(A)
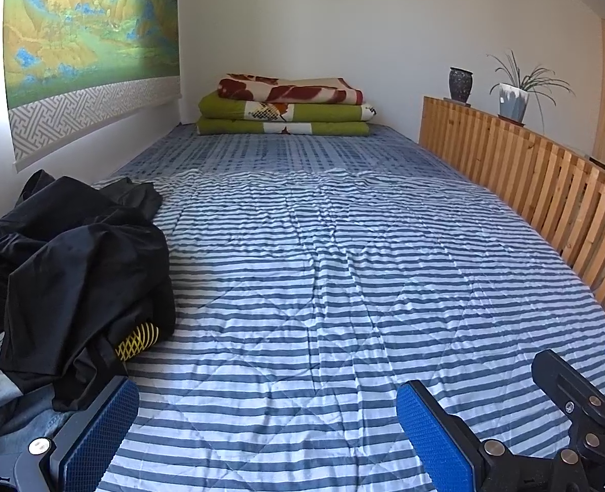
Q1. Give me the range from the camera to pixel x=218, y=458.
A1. 244 millimetres

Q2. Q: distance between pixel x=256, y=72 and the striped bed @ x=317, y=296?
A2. 1774 millimetres

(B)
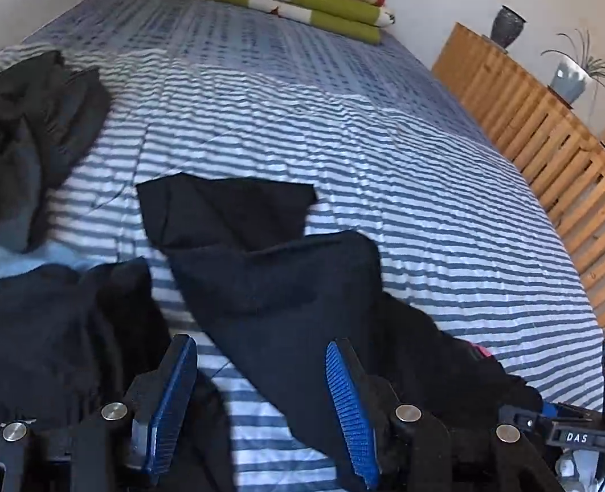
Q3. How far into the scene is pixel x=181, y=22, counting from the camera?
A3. 775 millimetres

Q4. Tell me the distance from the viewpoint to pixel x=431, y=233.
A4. 517 millimetres

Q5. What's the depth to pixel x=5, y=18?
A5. 395 millimetres

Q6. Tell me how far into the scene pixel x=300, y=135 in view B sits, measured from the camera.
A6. 553 millimetres

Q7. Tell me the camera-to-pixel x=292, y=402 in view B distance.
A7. 260 millimetres

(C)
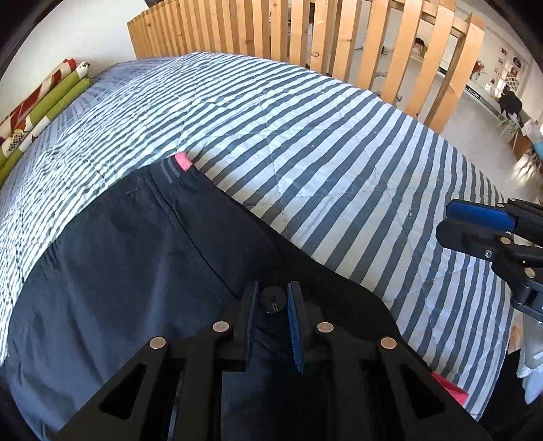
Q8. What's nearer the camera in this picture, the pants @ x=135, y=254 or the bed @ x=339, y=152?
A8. the pants

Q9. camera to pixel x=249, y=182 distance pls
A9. 173 millimetres

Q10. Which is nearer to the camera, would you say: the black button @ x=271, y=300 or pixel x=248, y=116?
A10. the black button @ x=271, y=300

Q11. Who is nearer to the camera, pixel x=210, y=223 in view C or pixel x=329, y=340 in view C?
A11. pixel x=329, y=340 in view C

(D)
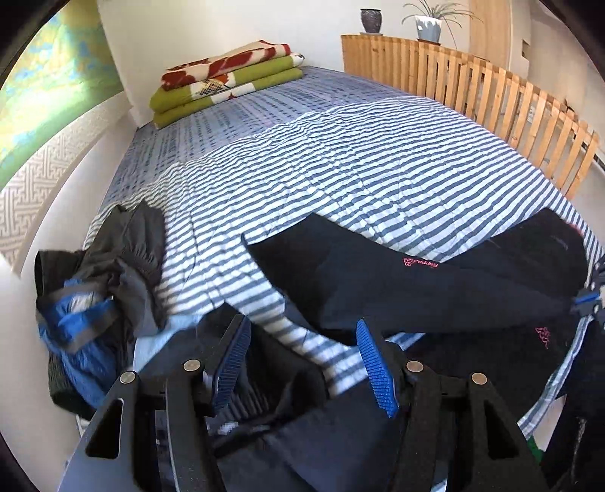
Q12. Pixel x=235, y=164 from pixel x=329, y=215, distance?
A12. 304 millimetres

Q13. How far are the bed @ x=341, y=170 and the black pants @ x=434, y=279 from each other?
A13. 297 millimetres

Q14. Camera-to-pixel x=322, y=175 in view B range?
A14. 502 millimetres

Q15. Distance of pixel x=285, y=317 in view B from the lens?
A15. 273 millimetres

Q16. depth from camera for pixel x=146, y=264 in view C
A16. 135 millimetres

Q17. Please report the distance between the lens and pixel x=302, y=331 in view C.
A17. 74 millimetres

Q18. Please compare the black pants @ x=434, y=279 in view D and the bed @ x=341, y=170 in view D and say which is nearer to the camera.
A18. the black pants

